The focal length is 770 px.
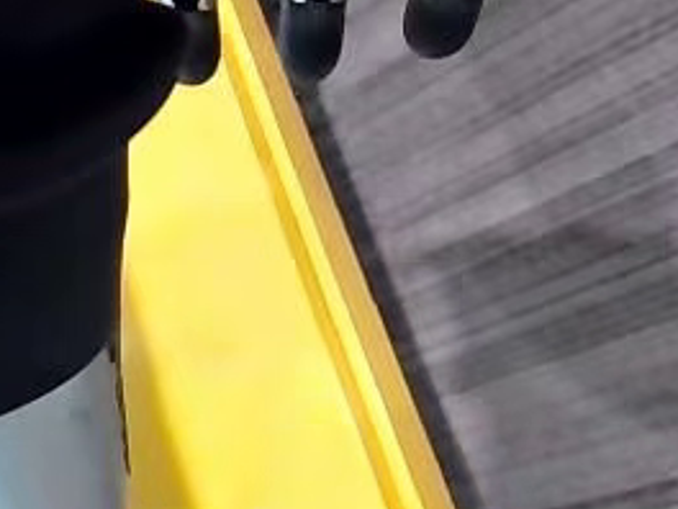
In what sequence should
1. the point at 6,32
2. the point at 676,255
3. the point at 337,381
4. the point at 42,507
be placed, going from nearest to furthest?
the point at 6,32 → the point at 42,507 → the point at 337,381 → the point at 676,255

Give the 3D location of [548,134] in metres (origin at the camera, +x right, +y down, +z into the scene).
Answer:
(0.154, -0.091, 0.623)

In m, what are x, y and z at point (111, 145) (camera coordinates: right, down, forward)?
(-0.019, -0.009, 0.062)

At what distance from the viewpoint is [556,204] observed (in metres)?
0.62

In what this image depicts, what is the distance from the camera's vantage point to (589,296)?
60.5cm

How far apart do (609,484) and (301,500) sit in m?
0.25

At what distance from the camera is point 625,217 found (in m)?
0.60

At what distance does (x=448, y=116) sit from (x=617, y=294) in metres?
0.18

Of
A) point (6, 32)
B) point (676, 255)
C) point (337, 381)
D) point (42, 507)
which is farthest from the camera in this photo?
point (676, 255)

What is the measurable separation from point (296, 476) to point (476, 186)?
295 mm

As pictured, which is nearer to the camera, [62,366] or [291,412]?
[62,366]

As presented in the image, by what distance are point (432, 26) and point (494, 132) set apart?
1.555 feet

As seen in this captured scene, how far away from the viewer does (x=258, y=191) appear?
474mm

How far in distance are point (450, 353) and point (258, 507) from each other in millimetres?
239

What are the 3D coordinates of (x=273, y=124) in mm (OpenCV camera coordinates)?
(-40, -81, 482)

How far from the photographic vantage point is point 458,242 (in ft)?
2.11

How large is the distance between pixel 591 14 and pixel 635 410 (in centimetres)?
28.8

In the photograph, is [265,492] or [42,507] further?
[265,492]

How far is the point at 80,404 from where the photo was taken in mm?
74

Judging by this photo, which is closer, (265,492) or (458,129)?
(265,492)

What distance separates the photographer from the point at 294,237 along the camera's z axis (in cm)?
46.7

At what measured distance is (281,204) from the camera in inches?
18.56

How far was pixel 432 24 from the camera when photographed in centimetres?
17.7
